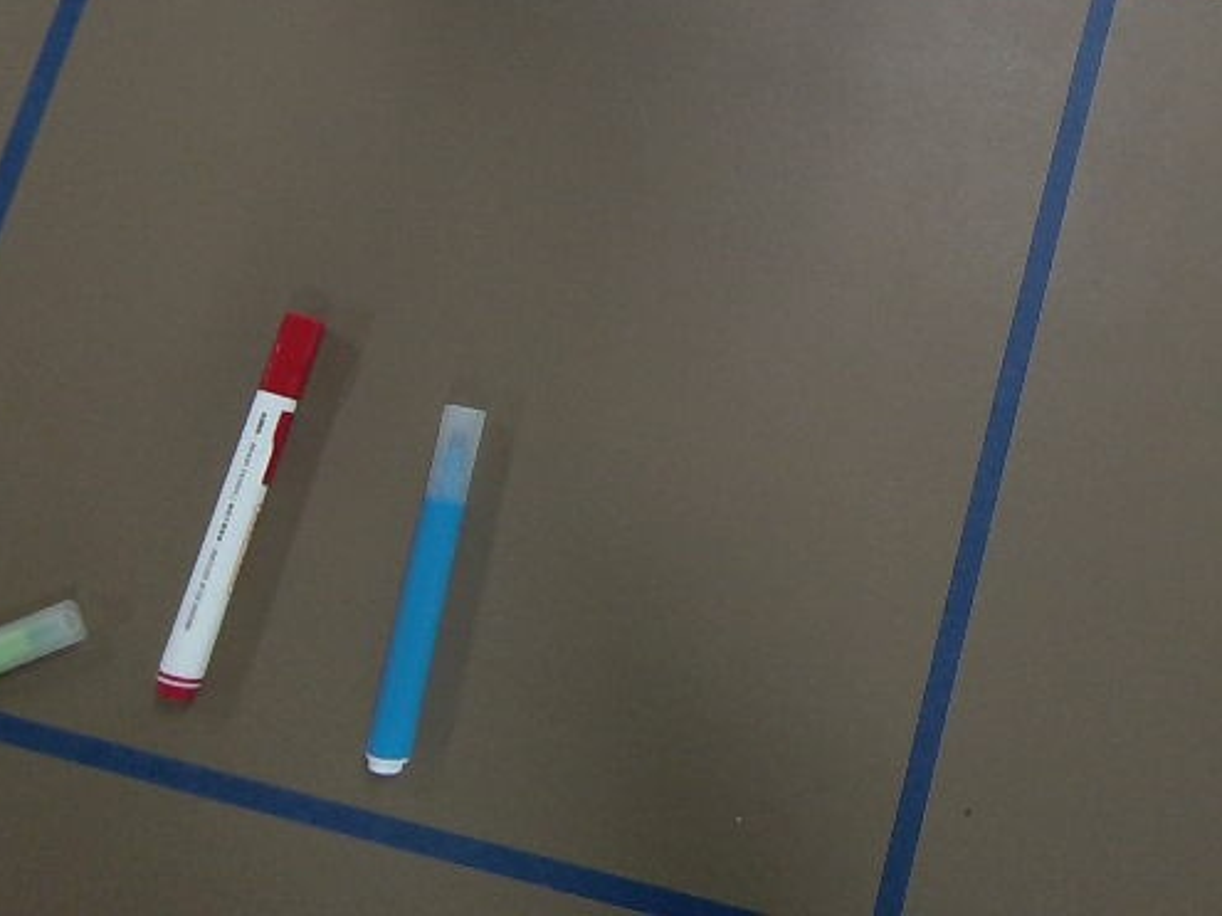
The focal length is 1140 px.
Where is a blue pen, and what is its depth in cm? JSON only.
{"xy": [423, 596], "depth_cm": 41.5}
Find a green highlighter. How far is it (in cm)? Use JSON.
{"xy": [50, 630], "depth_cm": 41.1}
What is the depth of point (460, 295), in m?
0.443
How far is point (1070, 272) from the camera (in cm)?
45.7
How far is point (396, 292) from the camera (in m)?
0.442
